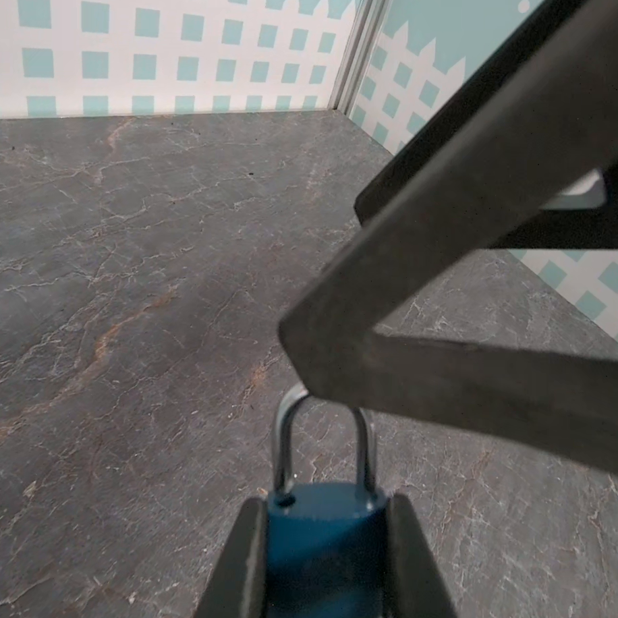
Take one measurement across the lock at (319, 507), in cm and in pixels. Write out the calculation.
Actual size ≈ 2.3 cm
Edges: (267, 507), (383, 509)
Size in the image = √((383 − 267)² + (509 − 507)²) = 116 px
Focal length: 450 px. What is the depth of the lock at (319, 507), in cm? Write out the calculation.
Depth = focal length × actual size ÷ size in the image = 450 × 2.3 ÷ 116 = 8.9 cm
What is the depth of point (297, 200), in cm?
54.0
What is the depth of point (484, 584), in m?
0.288
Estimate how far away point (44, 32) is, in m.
0.486
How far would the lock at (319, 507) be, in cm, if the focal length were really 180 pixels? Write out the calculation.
Depth = focal length × actual size ÷ size in the image = 180 × 2.3 ÷ 116 = 3.6 cm
